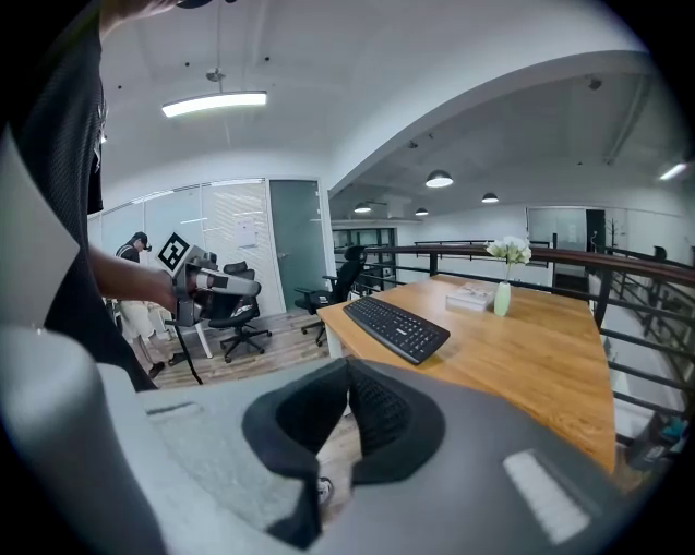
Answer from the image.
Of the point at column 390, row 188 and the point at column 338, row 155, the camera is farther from the point at column 390, row 188.
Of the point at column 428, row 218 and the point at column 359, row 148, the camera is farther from the point at column 428, row 218.
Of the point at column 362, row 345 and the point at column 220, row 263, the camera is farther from the point at column 220, row 263.
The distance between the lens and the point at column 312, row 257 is 3.00 meters.
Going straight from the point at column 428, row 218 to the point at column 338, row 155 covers 5.24 meters.
